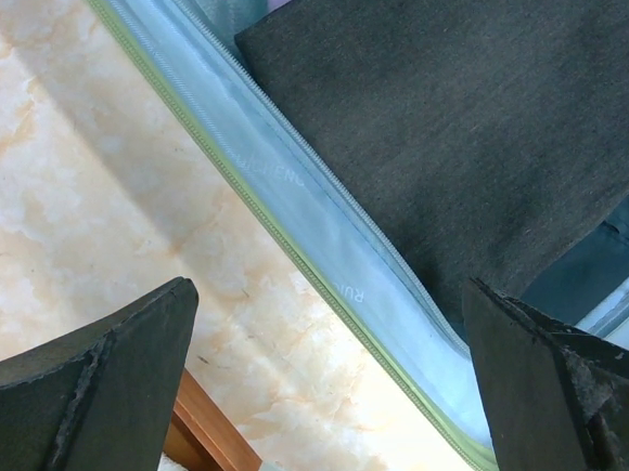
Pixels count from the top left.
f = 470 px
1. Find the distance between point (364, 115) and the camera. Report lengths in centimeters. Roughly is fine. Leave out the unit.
26
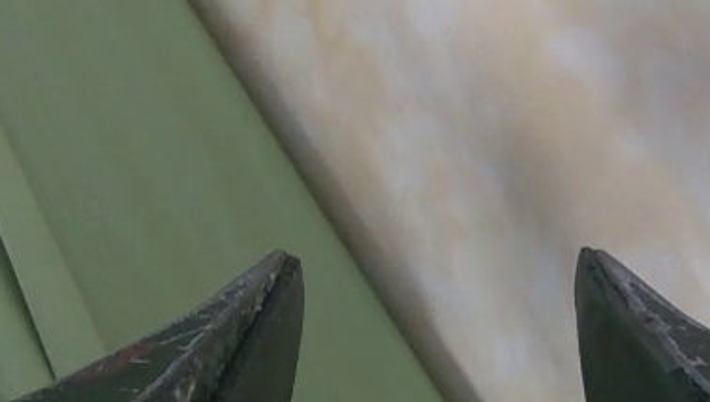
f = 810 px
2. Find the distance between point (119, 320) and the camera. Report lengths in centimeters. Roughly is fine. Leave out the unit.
22
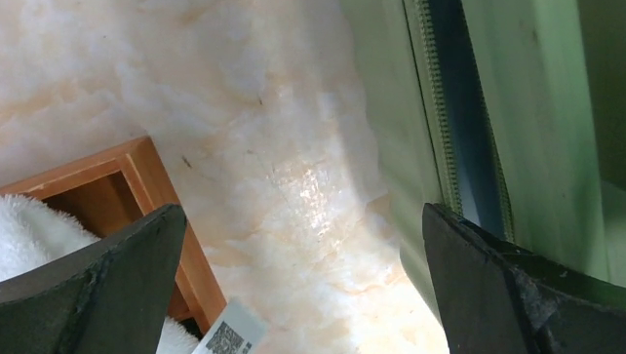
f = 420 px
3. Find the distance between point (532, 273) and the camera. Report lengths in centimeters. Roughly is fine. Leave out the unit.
8
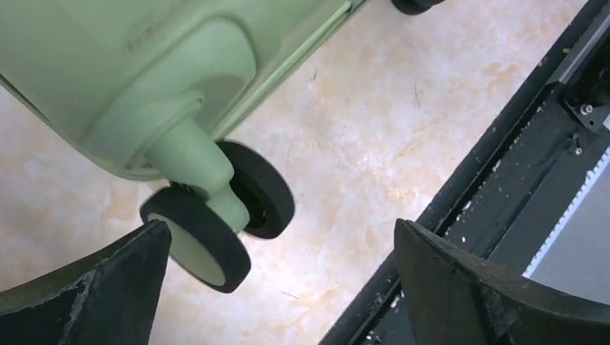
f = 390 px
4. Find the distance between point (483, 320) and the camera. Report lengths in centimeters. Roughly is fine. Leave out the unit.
9
